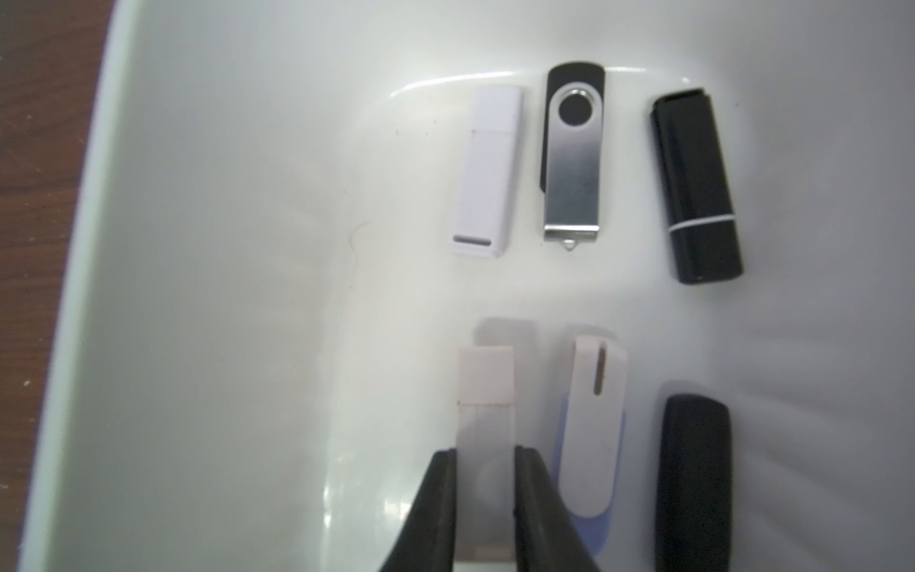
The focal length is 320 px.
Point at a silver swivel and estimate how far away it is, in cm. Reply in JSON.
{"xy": [572, 158], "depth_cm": 10.7}
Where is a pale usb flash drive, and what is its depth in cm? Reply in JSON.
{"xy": [488, 396], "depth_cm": 9.0}
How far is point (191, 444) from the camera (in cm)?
8.7
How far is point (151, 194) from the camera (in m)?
0.075
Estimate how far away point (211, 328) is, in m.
0.090
